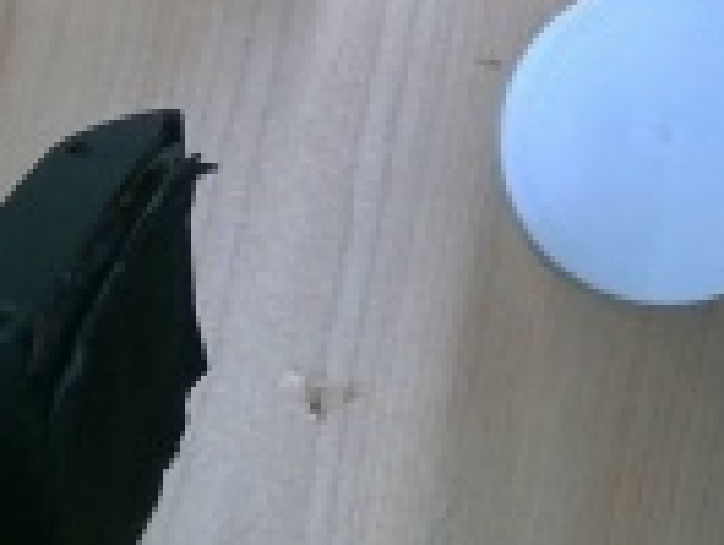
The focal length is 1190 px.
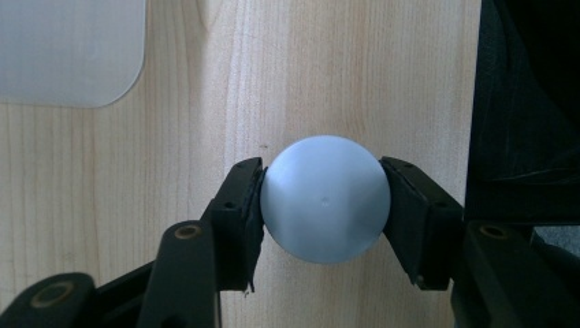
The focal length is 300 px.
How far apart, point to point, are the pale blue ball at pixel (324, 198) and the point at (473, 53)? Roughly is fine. 11 cm.
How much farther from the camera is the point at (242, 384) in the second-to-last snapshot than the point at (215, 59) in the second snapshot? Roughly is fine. 6 cm.
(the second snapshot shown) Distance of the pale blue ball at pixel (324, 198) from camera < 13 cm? Yes.
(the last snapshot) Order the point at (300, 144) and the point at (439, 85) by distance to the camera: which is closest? The point at (300, 144).
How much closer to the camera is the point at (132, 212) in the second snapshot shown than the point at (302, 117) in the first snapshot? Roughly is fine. 5 cm.
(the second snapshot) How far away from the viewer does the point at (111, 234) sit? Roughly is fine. 15 cm.
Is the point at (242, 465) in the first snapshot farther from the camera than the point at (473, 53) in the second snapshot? Yes.
